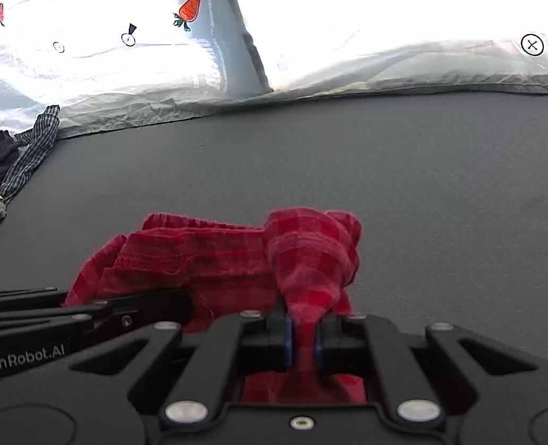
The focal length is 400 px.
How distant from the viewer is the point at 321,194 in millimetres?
388

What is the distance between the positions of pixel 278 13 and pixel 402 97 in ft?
0.622

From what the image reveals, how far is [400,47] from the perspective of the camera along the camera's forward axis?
436 mm

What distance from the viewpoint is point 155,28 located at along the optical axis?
1.738ft

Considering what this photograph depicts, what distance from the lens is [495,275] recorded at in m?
0.261

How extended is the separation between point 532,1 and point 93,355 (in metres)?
0.503

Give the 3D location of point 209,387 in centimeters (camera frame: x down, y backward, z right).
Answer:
(2.9, -6.5, -1.2)

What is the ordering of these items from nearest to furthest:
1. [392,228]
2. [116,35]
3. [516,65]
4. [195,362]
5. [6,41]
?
[195,362]
[392,228]
[516,65]
[116,35]
[6,41]

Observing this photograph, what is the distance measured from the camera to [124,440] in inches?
1.96

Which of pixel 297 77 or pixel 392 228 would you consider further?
pixel 297 77

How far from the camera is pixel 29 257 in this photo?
19.83 inches

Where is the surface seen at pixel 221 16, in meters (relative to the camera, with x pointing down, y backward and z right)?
(-0.274, -0.476, -0.075)

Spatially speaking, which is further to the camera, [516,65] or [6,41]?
[6,41]

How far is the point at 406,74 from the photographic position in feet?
1.487

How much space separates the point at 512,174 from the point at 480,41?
0.194m

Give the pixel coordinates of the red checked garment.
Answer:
(245, 257)

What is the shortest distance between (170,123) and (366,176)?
0.373m

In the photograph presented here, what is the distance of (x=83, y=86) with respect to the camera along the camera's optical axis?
0.696 meters
